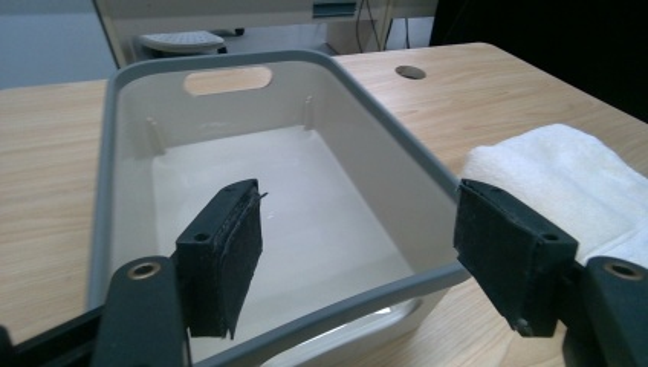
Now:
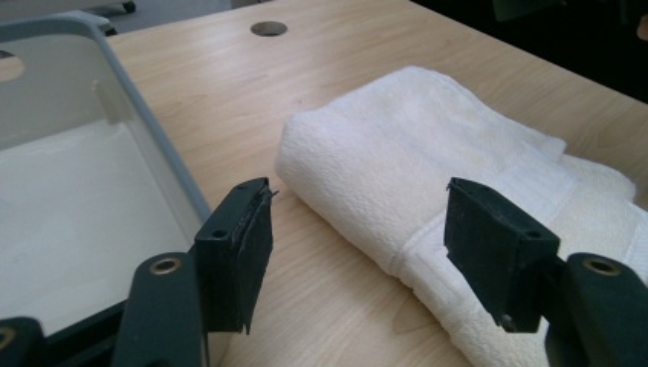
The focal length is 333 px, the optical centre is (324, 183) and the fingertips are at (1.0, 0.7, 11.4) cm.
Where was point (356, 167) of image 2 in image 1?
[538, 194]
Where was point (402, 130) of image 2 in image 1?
[563, 174]
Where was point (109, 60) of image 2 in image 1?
[349, 85]
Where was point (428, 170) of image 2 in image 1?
[596, 207]
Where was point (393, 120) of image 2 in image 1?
[554, 164]
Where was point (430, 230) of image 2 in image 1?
[604, 251]
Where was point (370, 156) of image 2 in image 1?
[549, 188]
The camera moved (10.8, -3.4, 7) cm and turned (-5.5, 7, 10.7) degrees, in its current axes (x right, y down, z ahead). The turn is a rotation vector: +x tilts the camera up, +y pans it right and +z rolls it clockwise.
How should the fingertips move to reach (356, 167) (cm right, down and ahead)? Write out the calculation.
In image 1: (538, 194)
Lens distortion: small
With the camera's turn undone = (538, 194) rotated by (5.5, -7, -10.7) degrees = (481, 129)
Disparity in x = 481 - 356 = 125 px
Pixels from centre = 481 - 324 = 157 px
Depth = (focal length · move right - pixels from centre · move ahead) / disparity = (333 · 10.8 - 157 · 7) / 125 = (3596.4 - 1099) / 125 = 2497.4 / 125 = 20.0 cm
Right of the camera = (x - centre x) · depth / focal length = (356 - 324) · 20.0 / 333 = 1.9 cm
Down from the camera = (y - centre y) · depth / focal length = (167 - 183) · 20.0 / 333 = -1.0 cm
Offset = (right, down, depth) - fingertips = (1.9, -1.0, 20.0) - (1.0, 0.7, 11.4) = (0.9, -1.7, 8.6) cm
Would closing now pinch that exact spot? no
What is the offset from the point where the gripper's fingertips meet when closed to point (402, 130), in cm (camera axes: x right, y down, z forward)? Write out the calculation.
In image 1: (563, 174)
Lens distortion: small
With the camera's turn undone = (563, 174) rotated by (5.5, -7, -10.7) degrees = (501, 106)
Disparity in x = 501 - 402 = 99 px
Pixels from centre = 501 - 324 = 177 px
Depth = (focal length · move right - pixels from centre · move ahead) / disparity = (333 · 10.8 - 177 · 7) / 99 = (3596.4 - 1239) / 99 = 2357.4 / 99 = 23.8 cm
Right of the camera = (x - centre x) · depth / focal length = (402 - 324) · 23.8 / 333 = 5.6 cm
Down from the camera = (y - centre y) · depth / focal length = (130 - 183) · 23.8 / 333 = -3.8 cm
Offset = (right, down, depth) - fingertips = (5.6, -3.8, 23.8) - (1.0, 0.7, 11.4) = (4.6, -4.5, 12.4) cm
Would closing now pinch that exact spot? no
